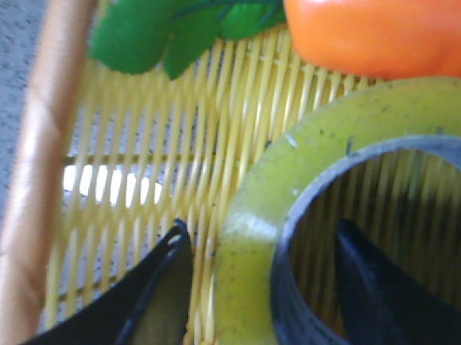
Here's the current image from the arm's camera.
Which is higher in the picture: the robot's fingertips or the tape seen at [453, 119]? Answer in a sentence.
The tape seen at [453, 119] is higher in the picture.
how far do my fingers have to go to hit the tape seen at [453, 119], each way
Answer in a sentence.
The end effector reaches the tape seen at [453, 119] with its fingertips after moving 49mm right, 42mm up and 3mm back.
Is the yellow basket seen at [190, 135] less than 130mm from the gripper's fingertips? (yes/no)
Yes.
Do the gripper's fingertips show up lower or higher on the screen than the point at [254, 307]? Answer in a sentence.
In the camera image, the gripper's fingertips appear higher than the point at [254, 307].
